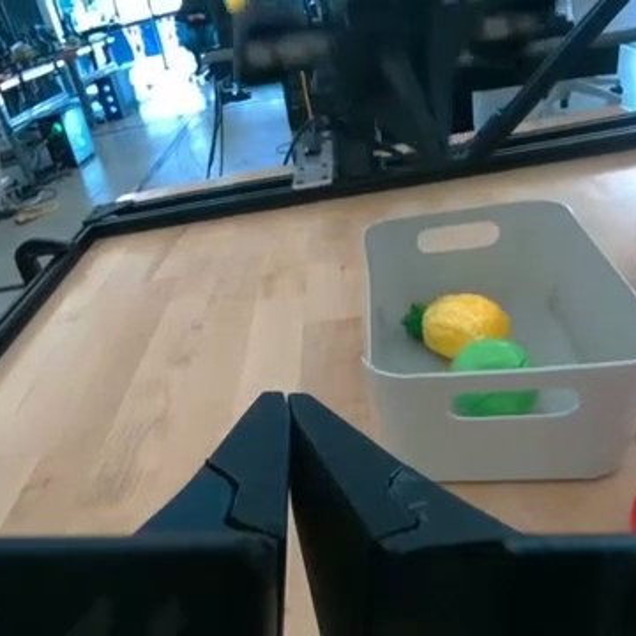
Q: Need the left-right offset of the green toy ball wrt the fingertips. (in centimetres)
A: Right: 13.2 cm
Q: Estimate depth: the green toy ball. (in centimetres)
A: 32.2 cm
